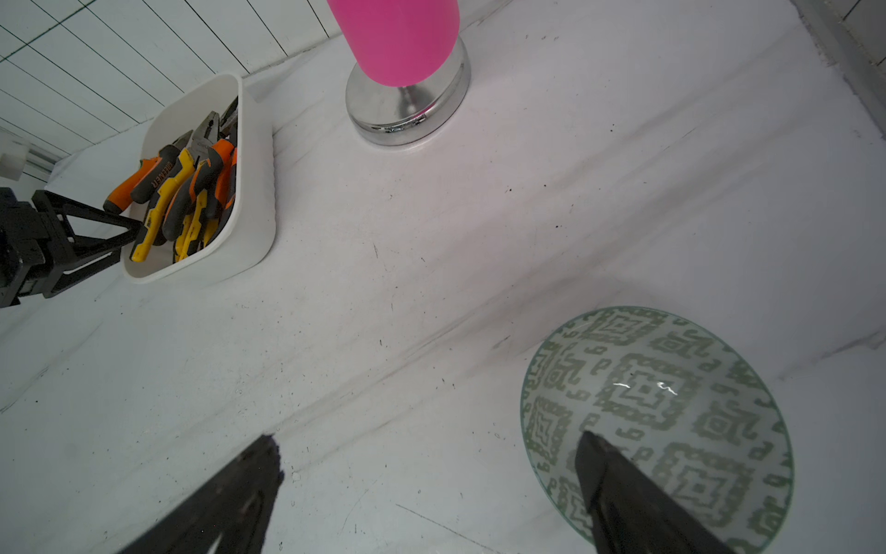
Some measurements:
gripper advance to level with the green patterned disc located at [656, 421]: 6.8 cm.
lateral correction for the green patterned disc located at [656, 421]: Right.
